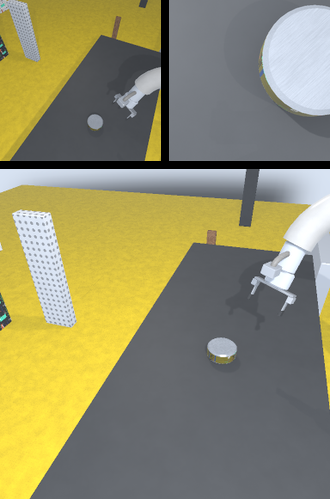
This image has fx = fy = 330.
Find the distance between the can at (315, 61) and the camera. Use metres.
0.244 m.
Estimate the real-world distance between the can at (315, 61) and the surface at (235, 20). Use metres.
0.079 m.
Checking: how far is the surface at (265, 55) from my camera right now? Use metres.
0.244 m.
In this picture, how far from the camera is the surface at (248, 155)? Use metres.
0.265 m.
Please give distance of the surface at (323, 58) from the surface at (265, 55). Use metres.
0.044 m.
